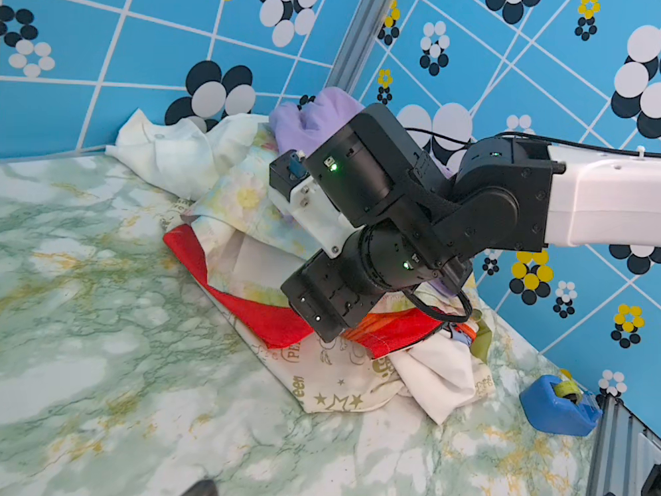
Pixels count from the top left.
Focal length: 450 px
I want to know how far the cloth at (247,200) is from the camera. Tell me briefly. Looks like 50cm.
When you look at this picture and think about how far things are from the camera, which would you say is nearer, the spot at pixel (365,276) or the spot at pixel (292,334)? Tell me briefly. Going with the spot at pixel (365,276).
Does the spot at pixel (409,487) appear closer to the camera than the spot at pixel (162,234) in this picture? yes
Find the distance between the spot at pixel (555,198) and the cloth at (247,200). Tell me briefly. 33cm
